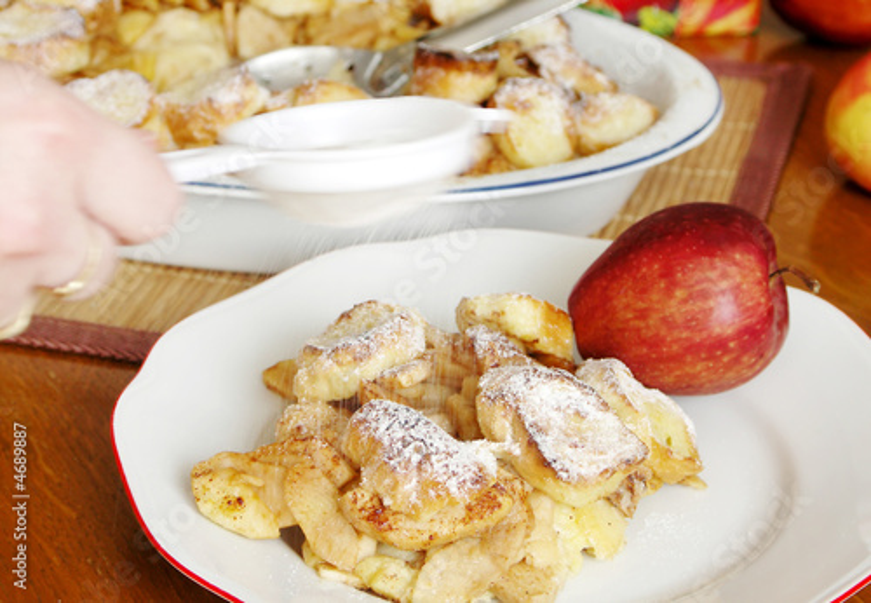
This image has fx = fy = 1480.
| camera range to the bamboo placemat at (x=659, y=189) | 69.9 centimeters. |
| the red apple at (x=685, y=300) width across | 7.4 centimeters. |
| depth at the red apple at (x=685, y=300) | 50.9 centimeters. |
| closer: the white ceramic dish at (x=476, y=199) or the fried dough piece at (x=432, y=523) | The fried dough piece. |
